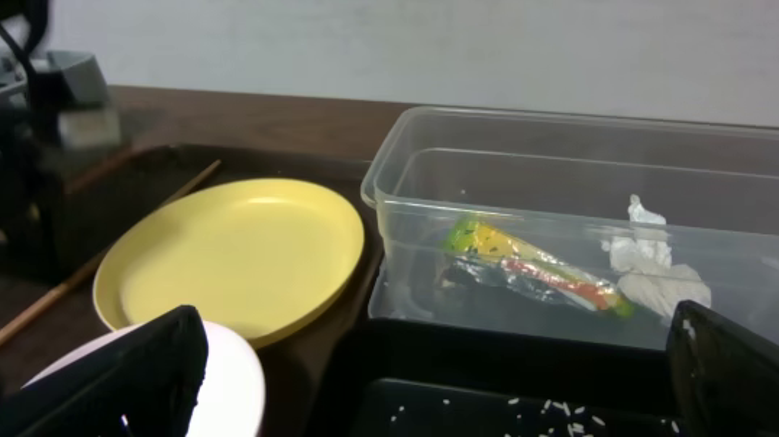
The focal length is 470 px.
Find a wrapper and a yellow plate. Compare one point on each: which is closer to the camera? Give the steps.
Wrapper: pixel (497, 256), depth ≈ 27.7 cm
Yellow plate: pixel (246, 251), depth ≈ 36.5 cm
Comparison: 27.7 < 36.5
Closer: wrapper
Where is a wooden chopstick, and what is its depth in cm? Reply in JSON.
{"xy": [44, 304], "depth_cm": 31.9}
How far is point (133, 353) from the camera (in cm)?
7.7
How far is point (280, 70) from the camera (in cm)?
64.0
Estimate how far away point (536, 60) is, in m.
0.568
